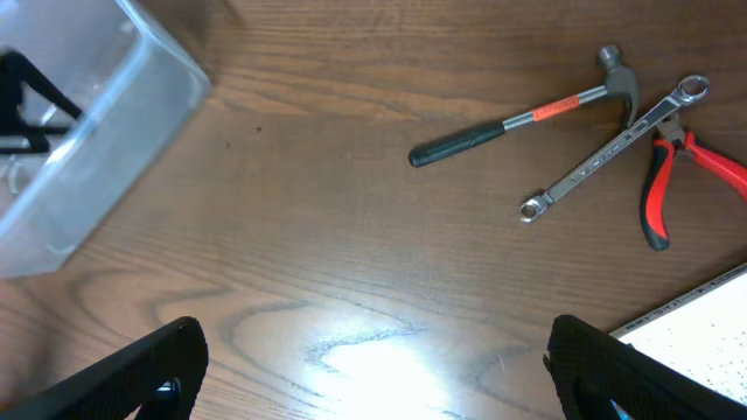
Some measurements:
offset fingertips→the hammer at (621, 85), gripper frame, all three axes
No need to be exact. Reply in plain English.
19 cm right, 4 cm up and 23 cm forward in the hand's frame.
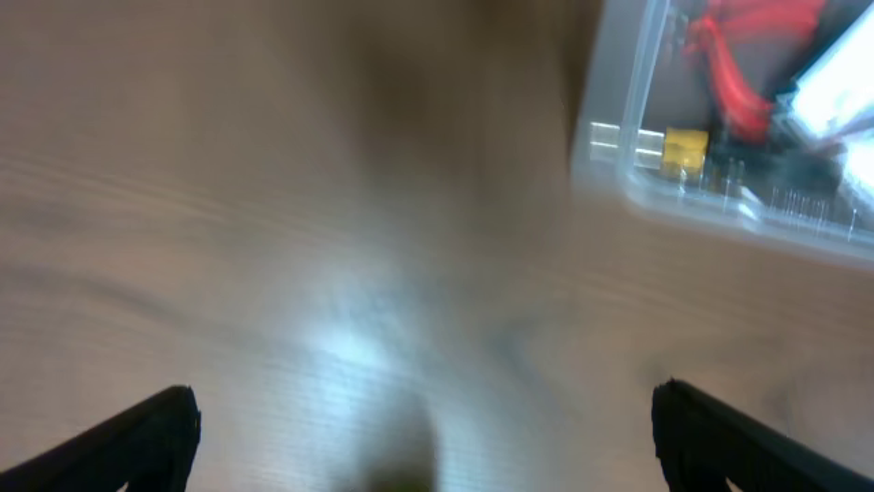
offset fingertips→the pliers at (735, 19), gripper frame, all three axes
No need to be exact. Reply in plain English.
19 cm right, 8 cm up and 25 cm forward in the hand's frame.
